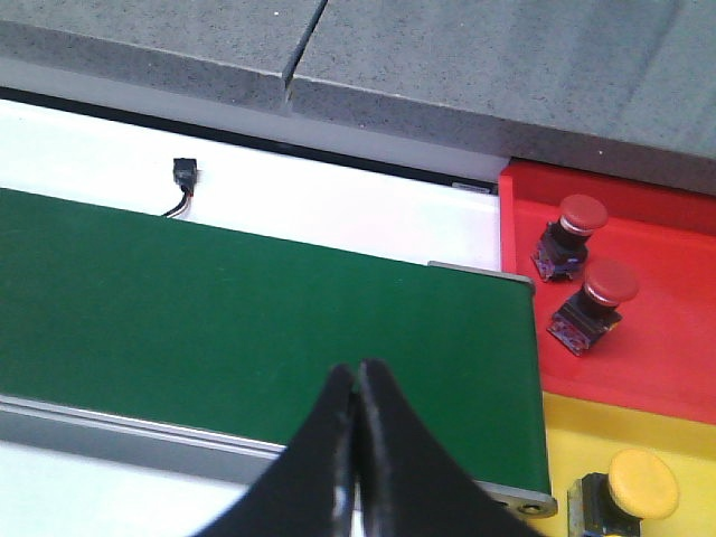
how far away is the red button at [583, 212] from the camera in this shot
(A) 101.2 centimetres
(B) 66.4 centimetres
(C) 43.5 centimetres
(C) 43.5 centimetres
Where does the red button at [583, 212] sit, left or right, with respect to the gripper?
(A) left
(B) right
(B) right
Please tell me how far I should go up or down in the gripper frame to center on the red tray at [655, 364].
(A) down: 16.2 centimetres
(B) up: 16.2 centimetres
(A) down: 16.2 centimetres
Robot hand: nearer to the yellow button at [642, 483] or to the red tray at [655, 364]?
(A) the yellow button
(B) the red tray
(A) the yellow button
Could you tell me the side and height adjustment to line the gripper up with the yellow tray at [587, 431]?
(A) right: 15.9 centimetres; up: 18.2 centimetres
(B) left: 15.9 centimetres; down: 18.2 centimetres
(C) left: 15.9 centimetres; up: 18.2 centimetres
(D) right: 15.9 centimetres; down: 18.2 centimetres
(D) right: 15.9 centimetres; down: 18.2 centimetres
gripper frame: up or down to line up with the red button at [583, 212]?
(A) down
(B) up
(A) down
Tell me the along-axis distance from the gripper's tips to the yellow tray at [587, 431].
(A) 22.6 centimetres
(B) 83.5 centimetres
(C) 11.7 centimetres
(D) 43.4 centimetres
(A) 22.6 centimetres
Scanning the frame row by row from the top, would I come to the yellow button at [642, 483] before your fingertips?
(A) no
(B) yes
(A) no
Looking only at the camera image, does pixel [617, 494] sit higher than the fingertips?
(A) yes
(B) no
(B) no
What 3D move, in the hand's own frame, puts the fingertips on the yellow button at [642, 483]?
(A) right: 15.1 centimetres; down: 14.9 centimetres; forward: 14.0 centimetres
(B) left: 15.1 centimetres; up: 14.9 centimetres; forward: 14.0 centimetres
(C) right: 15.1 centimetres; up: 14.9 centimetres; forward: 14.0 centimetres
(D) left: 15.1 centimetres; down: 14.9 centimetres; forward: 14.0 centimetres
(A) right: 15.1 centimetres; down: 14.9 centimetres; forward: 14.0 centimetres
